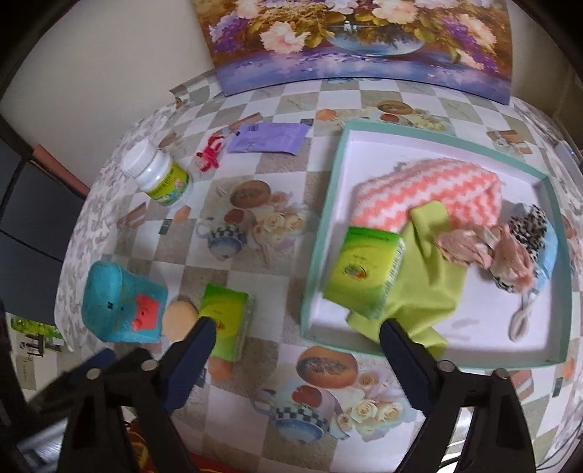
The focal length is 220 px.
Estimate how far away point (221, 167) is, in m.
0.287
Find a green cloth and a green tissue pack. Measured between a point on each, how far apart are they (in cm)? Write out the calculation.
Green cloth: pixel (426, 293), depth ~ 14.7 cm
Green tissue pack: pixel (367, 265), depth ~ 15.6 cm
Offset across the image ~ 5.1 cm
Depth offset = 15.6 - 14.7 = 0.9 cm
Total distance = sqrt(offset across the image**2 + depth offset**2) = sqrt(5.1**2 + 0.9**2) = 5.2 cm
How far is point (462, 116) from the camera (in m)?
0.218
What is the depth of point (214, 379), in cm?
19.2
